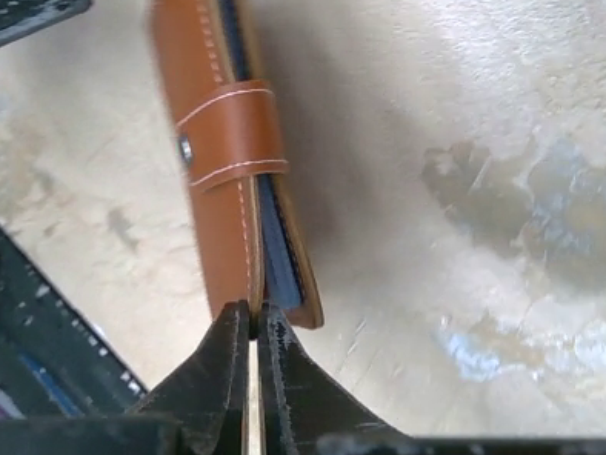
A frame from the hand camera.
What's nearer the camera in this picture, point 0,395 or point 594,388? point 594,388
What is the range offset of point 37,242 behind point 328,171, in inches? 4.5 inches
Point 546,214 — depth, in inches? 6.6 inches
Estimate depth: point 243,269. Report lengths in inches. 5.6 inches
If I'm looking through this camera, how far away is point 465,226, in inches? 7.1 inches
